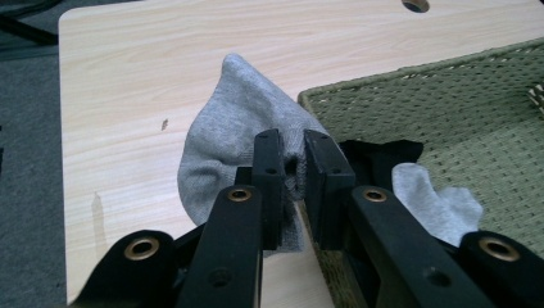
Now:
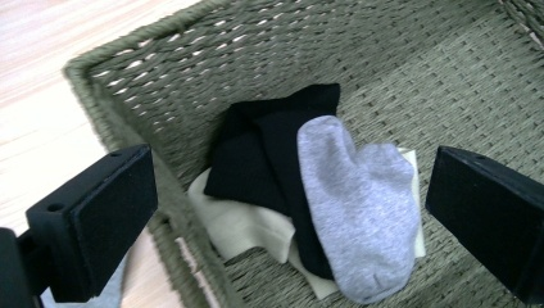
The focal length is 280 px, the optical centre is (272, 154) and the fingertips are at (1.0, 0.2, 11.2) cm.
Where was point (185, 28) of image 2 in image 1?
[361, 86]
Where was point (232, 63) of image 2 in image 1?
[363, 113]
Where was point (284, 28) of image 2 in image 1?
[401, 98]
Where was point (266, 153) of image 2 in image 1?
[371, 178]
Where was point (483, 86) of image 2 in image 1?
[527, 169]
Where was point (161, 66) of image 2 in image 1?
[334, 104]
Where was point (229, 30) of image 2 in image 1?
[377, 92]
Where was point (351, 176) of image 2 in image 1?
[436, 205]
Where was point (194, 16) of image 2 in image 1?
[371, 81]
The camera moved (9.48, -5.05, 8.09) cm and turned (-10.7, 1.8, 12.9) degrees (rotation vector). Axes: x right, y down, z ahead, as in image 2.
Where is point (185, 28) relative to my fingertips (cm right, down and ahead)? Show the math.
In image 1: (361, 86)
Lens distortion: small
With the camera's turn undone = (361, 86) rotated by (10.7, -1.8, -12.9) degrees = (333, 10)
Disparity in x = 333 - 185 = 148 px
Pixels from centre = 333 - 272 = 61 px
Depth = (focal length × move right - pixels from centre × move ahead) / disparity = (280 × 9.48 - 61 × 8.09) / 148 = (2654.4 - 493.49) / 148 = 2160.91 / 148 = 14.6 cm
Right of the camera = (x - centre x) × depth / focal length = (185 - 272) × 14.6 / 280 = -4.5 cm
Down from the camera = (y - centre y) × depth / focal length = (28 - 154) × 14.6 / 280 = -6.6 cm
From the fingertips = (right, down, depth) - fingertips = (-4.5, -6.6, 14.6) - (1.0, 0.2, 11.2) = (-5.5, -6.8, 3.4) cm
Between the fingers? no
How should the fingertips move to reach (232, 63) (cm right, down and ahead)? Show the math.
In image 1: (363, 113)
Lens distortion: small
With the camera's turn undone = (363, 113) rotated by (10.7, -1.8, -12.9) degrees = (340, 39)
Disparity in x = 340 - 232 = 108 px
Pixels from centre = 340 - 272 = 68 px
Depth = (focal length × move right - pixels from centre × move ahead) / disparity = (280 × 9.48 - 68 × 8.09) / 108 = (2654.4 - 550.12) / 108 = 2104.28 / 108 = 19.5 cm
Right of the camera = (x - centre x) × depth / focal length = (232 - 272) × 19.5 / 280 = -2.8 cm
Down from the camera = (y - centre y) × depth / focal length = (63 - 154) × 19.5 / 280 = -6.3 cm
From the fingertips = (right, down, depth) - fingertips = (-2.8, -6.3, 19.5) - (1.0, 0.2, 11.2) = (-3.8, -6.5, 8.3) cm
Between the fingers? no
